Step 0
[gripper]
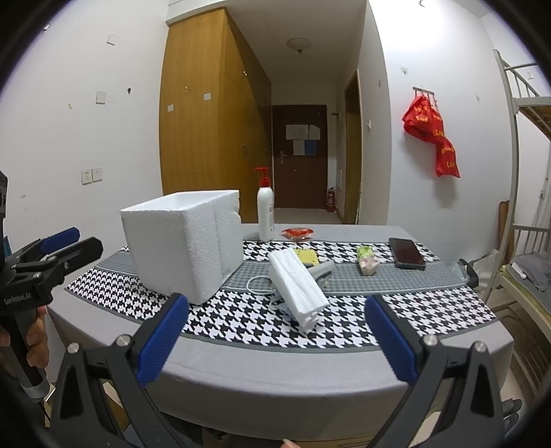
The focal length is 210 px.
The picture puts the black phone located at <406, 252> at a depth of 45.1 cm.
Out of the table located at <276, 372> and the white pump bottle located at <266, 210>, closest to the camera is the table.
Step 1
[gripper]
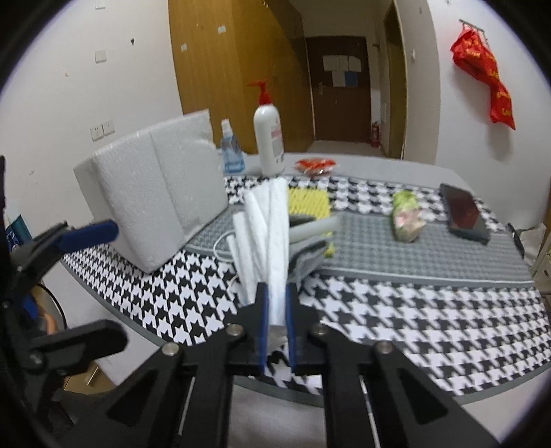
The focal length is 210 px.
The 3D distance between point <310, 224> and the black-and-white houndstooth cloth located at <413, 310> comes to 12.6 cm.
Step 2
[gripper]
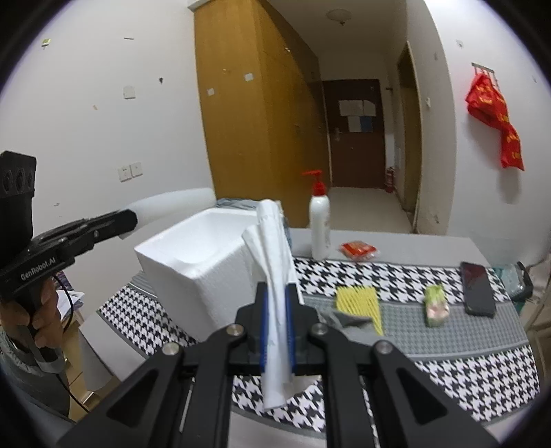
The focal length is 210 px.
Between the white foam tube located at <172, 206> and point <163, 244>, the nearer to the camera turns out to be the white foam tube located at <172, 206>.
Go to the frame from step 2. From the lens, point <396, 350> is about 6.0 cm away.
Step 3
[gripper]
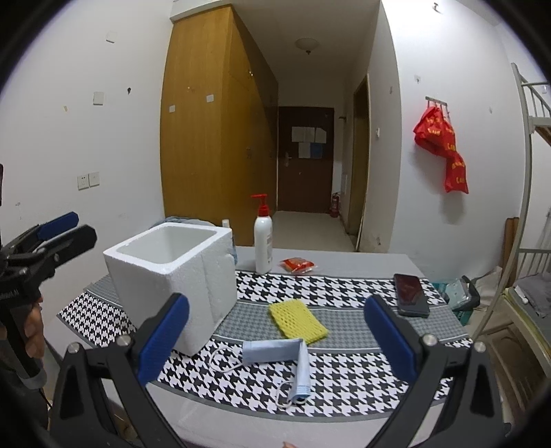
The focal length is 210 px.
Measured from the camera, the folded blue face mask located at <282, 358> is 28.0 cm away.
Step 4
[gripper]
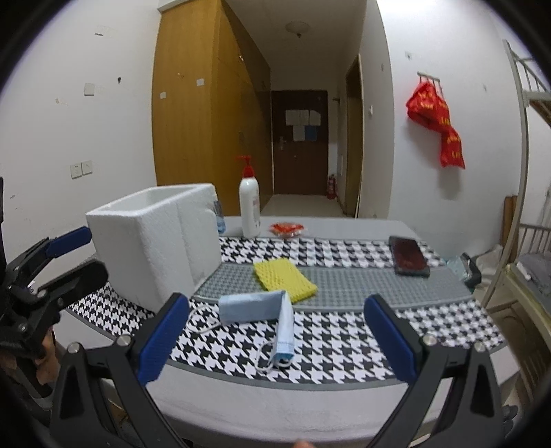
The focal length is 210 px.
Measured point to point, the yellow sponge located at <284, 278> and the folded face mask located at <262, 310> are 8.6 cm apart.
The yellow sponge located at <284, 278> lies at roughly 33.9 cm from the camera.
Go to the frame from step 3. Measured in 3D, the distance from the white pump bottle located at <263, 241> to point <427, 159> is 133.2 cm.
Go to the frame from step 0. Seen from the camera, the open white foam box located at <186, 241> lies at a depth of 28.0 cm.
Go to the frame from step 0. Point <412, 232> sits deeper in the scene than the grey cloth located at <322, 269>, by 105.6 cm.
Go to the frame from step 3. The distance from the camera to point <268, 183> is 326.4 cm.
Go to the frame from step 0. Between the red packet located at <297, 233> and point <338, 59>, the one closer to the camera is the red packet located at <297, 233>.
